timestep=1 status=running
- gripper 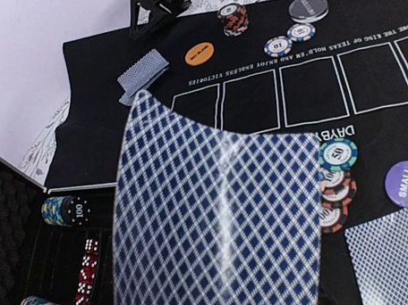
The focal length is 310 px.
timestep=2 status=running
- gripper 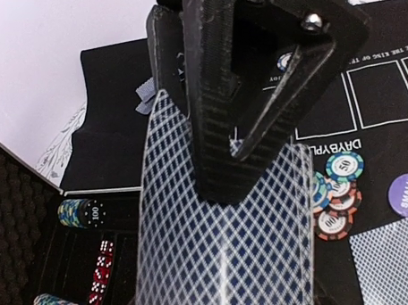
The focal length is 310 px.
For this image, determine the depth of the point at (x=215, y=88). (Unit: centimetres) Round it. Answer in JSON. {"value_cm": 8}
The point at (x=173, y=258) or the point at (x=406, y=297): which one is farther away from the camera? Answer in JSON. {"value": "point at (x=406, y=297)"}
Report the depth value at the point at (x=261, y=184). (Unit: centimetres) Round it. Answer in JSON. {"value_cm": 9}
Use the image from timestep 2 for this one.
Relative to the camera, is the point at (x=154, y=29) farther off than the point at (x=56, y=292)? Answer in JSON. {"value": false}
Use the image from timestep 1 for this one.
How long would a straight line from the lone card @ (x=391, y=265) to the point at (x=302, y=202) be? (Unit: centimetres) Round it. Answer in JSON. {"value_cm": 20}
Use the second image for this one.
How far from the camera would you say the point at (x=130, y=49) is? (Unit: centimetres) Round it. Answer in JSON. {"value_cm": 55}
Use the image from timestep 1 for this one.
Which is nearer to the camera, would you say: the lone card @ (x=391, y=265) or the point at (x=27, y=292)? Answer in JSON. {"value": "lone card @ (x=391, y=265)"}
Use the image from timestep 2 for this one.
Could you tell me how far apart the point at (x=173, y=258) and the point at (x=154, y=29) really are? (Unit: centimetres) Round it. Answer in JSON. {"value_cm": 10}
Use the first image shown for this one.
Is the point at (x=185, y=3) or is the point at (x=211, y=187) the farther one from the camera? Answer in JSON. {"value": "point at (x=185, y=3)"}
